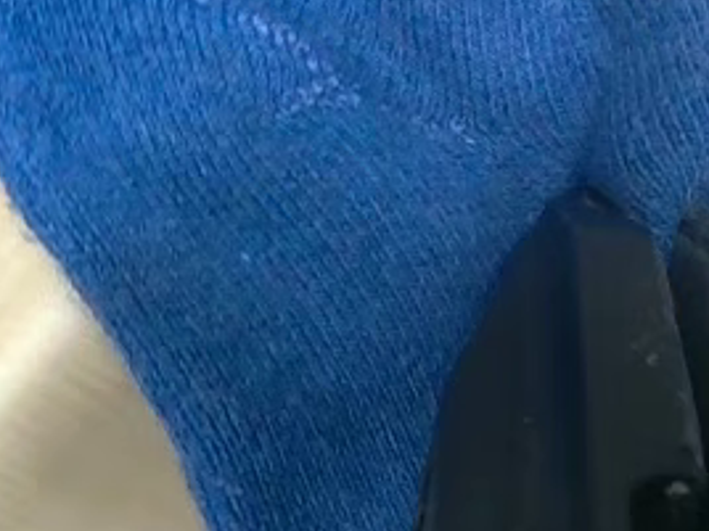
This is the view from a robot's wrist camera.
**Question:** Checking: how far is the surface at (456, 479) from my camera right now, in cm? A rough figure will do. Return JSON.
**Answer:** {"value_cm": 7}

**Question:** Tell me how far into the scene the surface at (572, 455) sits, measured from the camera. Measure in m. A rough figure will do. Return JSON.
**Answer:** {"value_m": 0.06}

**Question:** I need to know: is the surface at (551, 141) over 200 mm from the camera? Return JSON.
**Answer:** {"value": false}

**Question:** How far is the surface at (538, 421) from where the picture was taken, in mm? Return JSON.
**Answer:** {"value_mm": 67}

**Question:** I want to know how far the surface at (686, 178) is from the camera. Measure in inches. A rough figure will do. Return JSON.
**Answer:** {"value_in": 4}

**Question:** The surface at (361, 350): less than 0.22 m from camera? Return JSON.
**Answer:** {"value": true}

